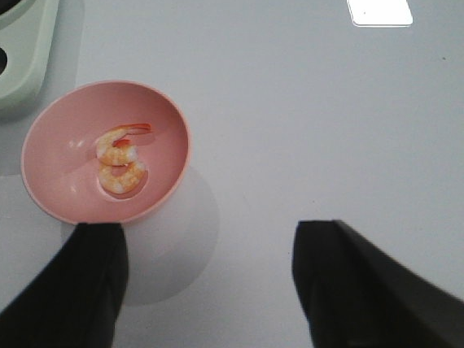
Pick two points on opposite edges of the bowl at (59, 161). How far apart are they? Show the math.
True size ≈ 13.2 cm
Opposite edges: (22, 153), (189, 150)
Size in pixels = sqrt((189 - 22)^2 + (153 - 150)^2) = 167 px
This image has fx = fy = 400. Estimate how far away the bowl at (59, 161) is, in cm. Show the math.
Distance from the camera = focal length * true size / size in pixels = 400 * 13.2 / 167 = 31.6 cm
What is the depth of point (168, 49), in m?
0.453
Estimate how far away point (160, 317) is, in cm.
31.5
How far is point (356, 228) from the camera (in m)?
0.348
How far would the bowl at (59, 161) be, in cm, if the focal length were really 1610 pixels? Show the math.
Distance from the camera = focal length * true size / size in pixels = 1610 * 13.2 / 167 = 127.3 cm
